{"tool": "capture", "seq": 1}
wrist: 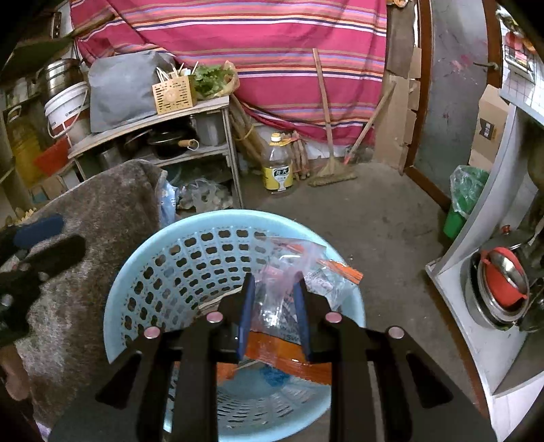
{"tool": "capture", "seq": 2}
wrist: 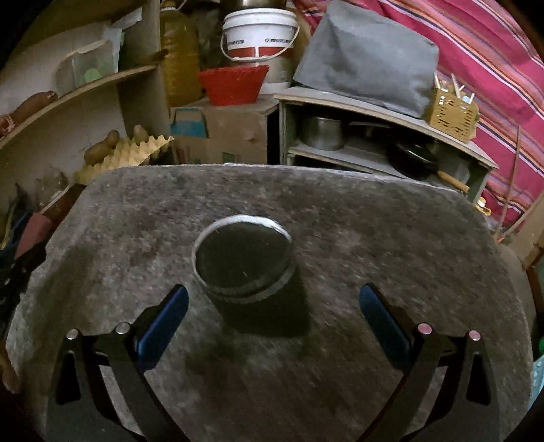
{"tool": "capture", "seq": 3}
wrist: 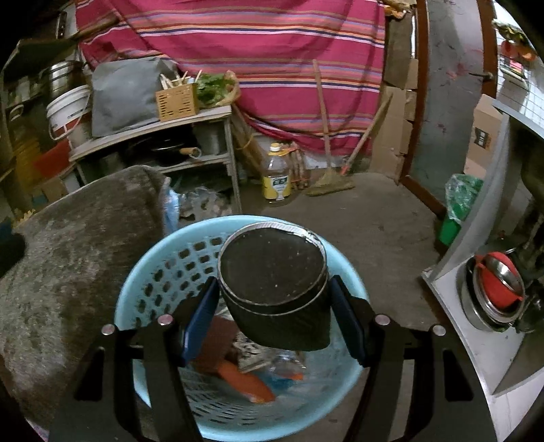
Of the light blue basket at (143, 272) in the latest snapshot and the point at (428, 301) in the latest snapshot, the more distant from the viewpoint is the point at (428, 301) in the latest snapshot.
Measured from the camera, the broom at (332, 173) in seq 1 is 1217 mm away.
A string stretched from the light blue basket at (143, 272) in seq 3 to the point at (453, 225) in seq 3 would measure 975 mm.
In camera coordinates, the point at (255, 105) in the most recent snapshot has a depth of 1039 mm.
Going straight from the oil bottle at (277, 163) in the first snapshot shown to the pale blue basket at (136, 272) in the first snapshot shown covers 930 mm.
